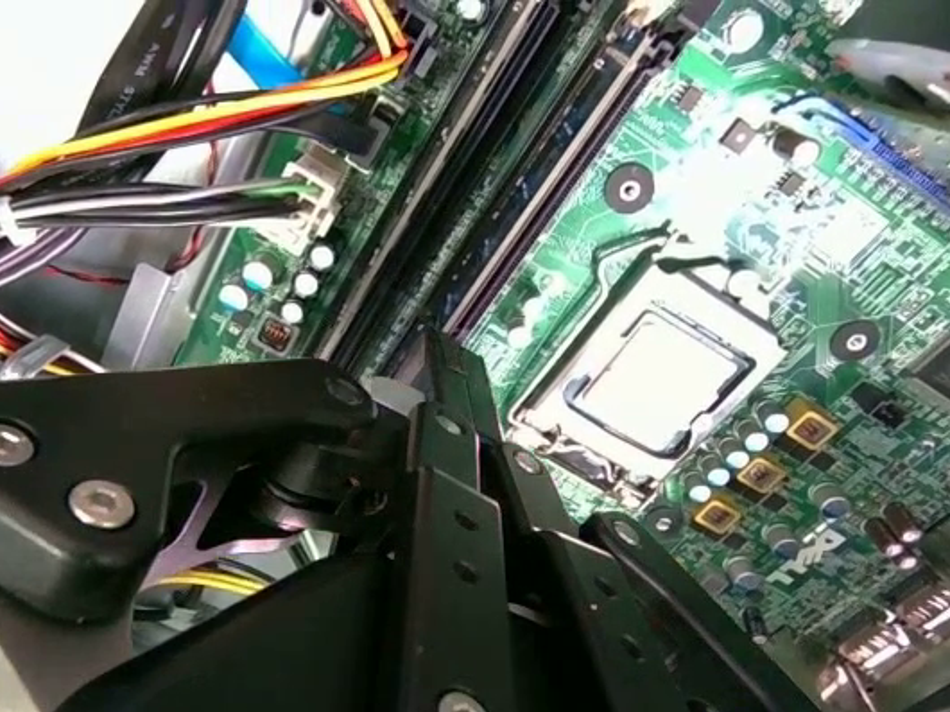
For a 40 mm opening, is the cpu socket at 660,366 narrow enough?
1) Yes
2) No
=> 2)
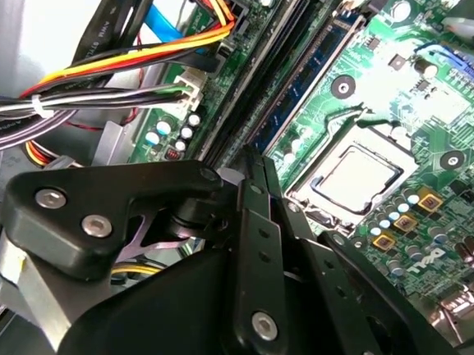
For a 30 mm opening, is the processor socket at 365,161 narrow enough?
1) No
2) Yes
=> 1)
